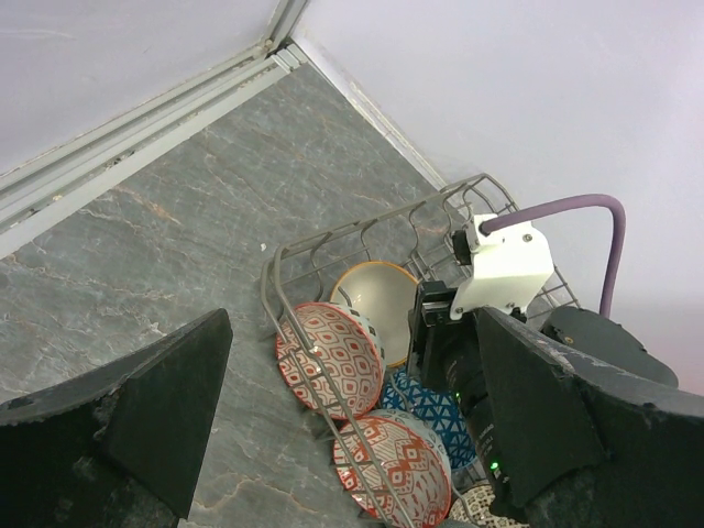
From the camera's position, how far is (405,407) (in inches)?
17.10

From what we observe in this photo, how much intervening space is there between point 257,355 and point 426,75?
476 millimetres

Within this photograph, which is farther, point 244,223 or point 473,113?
point 473,113

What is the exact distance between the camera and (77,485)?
0.245 feet

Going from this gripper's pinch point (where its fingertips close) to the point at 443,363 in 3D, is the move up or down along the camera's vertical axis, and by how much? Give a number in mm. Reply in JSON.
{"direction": "down", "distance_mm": 57}

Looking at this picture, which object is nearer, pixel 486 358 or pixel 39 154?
pixel 486 358

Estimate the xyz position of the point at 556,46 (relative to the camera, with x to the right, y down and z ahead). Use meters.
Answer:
(0.253, -0.277, 0.544)

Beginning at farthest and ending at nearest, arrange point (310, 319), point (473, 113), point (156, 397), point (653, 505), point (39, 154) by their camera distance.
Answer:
1. point (473, 113)
2. point (39, 154)
3. point (310, 319)
4. point (156, 397)
5. point (653, 505)

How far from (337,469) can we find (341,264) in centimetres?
23.8

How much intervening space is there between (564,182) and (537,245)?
16.61 inches

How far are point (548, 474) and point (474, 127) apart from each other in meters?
0.637

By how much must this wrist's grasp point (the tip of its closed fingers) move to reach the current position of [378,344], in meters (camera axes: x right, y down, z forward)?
(0.020, 0.053, 0.234)

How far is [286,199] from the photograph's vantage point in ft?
1.777

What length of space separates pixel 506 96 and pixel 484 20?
0.105m

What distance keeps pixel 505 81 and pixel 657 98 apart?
0.186 m

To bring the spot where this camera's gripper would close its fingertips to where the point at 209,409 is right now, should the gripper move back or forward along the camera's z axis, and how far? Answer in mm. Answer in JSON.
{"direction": "back", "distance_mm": 18}

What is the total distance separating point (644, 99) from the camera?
1.752 feet

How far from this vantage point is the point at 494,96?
61.5 centimetres

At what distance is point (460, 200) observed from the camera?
72.9 cm

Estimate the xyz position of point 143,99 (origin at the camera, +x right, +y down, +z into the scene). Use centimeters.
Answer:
(-26.6, -20.2, 52.5)

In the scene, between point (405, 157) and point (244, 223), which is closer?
point (244, 223)

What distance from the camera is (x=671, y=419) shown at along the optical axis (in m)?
0.050

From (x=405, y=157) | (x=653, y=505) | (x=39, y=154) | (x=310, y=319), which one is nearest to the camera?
(x=653, y=505)

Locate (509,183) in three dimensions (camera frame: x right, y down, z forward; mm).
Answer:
(241, -128, 681)

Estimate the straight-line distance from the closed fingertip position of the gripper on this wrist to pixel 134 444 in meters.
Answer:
0.076

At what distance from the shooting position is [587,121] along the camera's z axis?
22.77 inches

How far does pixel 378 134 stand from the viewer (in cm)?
70.6
